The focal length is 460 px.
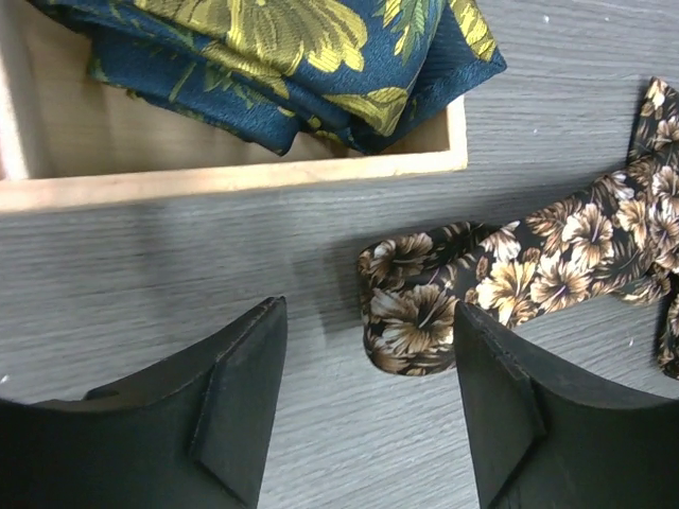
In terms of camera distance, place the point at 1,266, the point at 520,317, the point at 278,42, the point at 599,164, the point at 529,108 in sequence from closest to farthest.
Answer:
the point at 278,42
the point at 1,266
the point at 520,317
the point at 529,108
the point at 599,164

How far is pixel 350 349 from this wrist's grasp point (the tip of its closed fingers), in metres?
0.040

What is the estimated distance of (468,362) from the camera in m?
0.123

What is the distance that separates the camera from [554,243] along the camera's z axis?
18.1cm

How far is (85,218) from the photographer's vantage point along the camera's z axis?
5.63 inches

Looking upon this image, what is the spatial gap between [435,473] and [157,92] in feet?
0.627

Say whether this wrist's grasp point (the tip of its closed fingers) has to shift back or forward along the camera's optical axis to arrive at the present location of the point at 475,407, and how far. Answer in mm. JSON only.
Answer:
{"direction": "back", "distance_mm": 36}

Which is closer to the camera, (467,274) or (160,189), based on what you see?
(160,189)

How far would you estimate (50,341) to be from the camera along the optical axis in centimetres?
14.2

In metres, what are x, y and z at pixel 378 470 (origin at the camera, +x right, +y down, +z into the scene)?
(0.017, 0.092, 0.194)

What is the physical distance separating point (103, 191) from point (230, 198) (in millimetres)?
62

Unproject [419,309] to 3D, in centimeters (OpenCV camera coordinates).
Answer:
(2.6, 1.8, 14.8)

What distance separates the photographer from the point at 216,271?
0.160m

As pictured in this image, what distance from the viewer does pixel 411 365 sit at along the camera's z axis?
156 mm

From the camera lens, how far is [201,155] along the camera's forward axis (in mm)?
152

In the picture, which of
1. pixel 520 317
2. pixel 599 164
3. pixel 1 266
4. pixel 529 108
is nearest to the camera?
pixel 1 266

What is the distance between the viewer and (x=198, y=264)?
0.157 m

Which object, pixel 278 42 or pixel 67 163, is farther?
pixel 67 163

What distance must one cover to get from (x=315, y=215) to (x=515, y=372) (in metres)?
0.104

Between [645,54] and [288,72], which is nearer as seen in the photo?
[288,72]

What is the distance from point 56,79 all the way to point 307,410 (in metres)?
0.136

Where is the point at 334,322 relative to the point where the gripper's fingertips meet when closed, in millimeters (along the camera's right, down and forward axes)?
(-11, 8, 31)

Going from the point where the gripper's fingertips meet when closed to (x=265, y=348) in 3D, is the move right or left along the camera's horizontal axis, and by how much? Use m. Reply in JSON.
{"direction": "left", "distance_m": 0.029}

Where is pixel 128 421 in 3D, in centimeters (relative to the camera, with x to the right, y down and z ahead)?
(-2.5, 2.0, 5.7)

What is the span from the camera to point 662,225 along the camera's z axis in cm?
23.1

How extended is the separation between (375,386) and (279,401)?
0.133 ft

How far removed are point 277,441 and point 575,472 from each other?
0.135 metres
